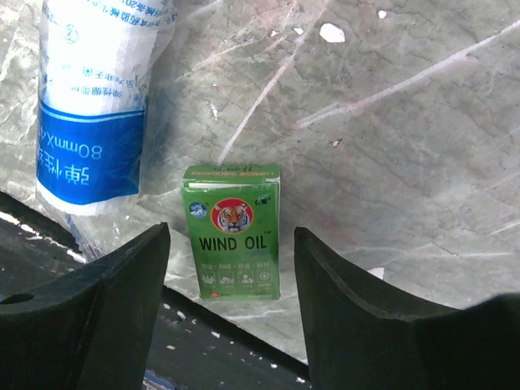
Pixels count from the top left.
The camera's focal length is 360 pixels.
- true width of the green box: 3.3 centimeters
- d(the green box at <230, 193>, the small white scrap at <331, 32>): 6.1 centimeters
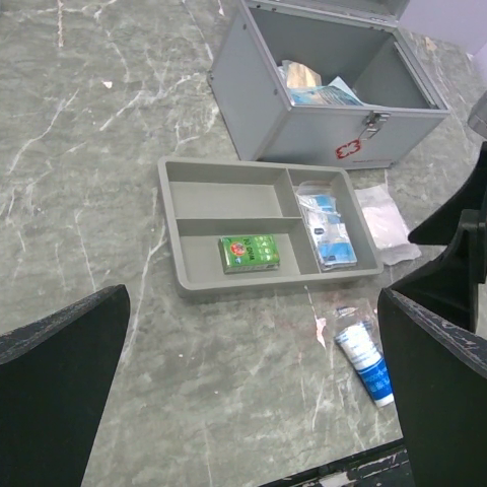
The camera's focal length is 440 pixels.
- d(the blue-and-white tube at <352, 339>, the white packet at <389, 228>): 17.5 centimeters
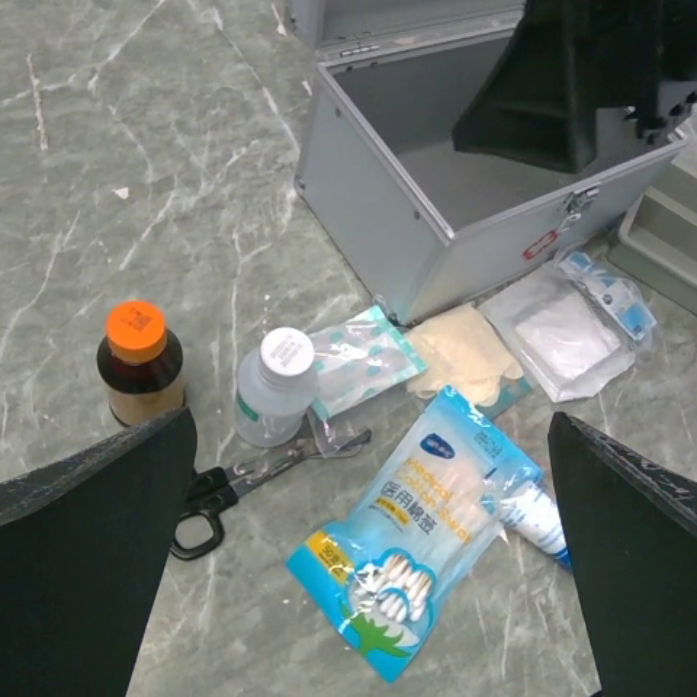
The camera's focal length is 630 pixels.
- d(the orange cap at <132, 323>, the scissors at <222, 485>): 12.0 centimeters
